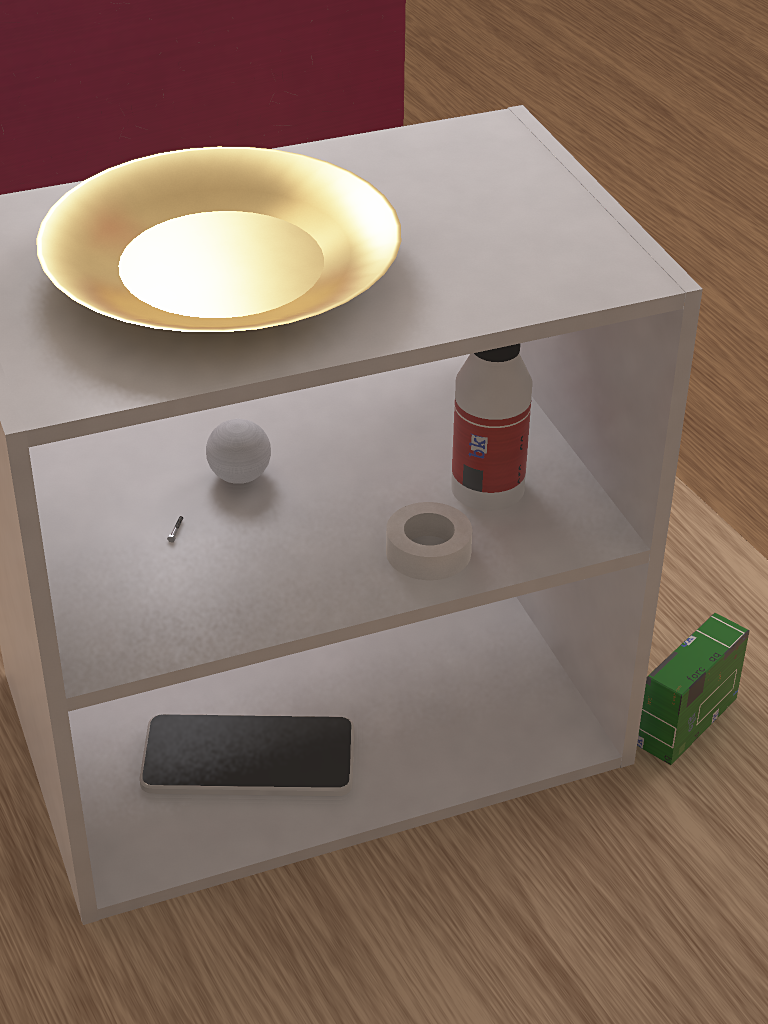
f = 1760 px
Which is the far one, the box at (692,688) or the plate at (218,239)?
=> Looks like the box.
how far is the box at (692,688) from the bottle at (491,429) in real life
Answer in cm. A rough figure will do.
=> Roughly 25 cm.
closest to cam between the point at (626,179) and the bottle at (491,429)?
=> Pretty sure it's the bottle at (491,429).
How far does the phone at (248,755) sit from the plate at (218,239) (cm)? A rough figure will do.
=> It comes to 38 cm.
